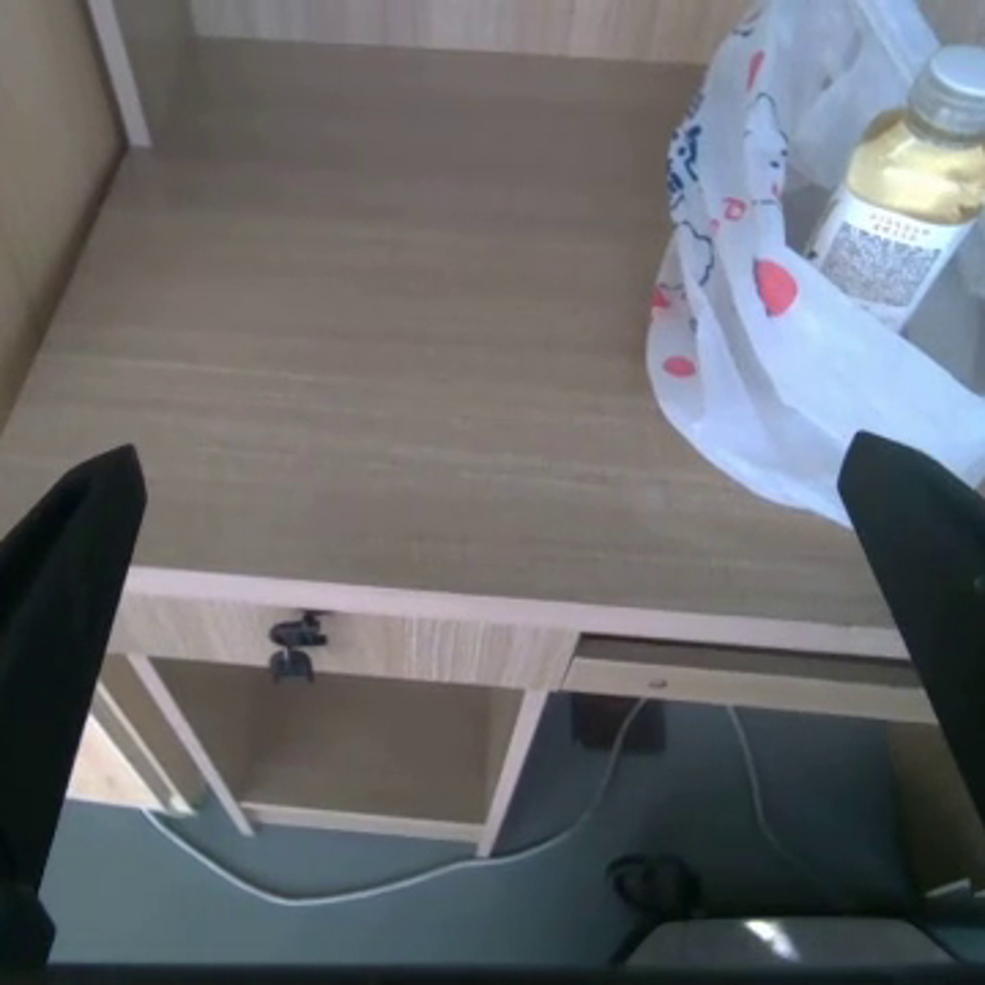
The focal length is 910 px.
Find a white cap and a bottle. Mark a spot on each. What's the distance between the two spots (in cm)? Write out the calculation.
White cap: pixel (967, 80), depth: about 36.6 cm
Bottle: pixel (912, 195), depth: about 39.3 cm
Offset in the image plane: about 3.9 cm
Depth offset = 39.3 - 36.6 = 2.7 cm
Total distance = sqrt(offset in the image plane^2 + depth offset^2) = sqrt(3.9^2 + 2.7^2) = 4.7 cm
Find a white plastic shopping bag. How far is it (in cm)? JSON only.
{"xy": [783, 373], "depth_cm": 42.7}
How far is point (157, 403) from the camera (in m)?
0.486
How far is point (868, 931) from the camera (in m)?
0.978
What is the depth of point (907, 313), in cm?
44.0
